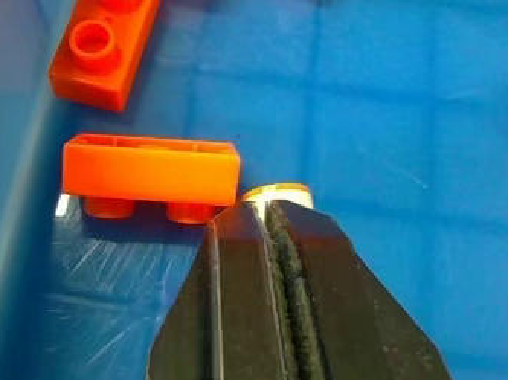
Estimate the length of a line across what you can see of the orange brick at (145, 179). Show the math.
Actual size: about 3.5 cm
Endpoints: (61, 174), (237, 185)
Size in pixels = sqrt((237 - 61)^2 + (185 - 174)^2) = 176 px
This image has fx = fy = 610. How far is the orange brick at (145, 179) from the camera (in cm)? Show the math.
Distance = focal length * actual size / size in pixels = 610 * 3.5 / 176 = 12.1 cm
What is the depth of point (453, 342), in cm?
11.9
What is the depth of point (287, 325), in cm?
6.8
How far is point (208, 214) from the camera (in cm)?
12.4
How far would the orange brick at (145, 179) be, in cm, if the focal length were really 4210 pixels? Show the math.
Distance = focal length * actual size / size in pixels = 4210 * 3.5 / 176 = 83.7 cm
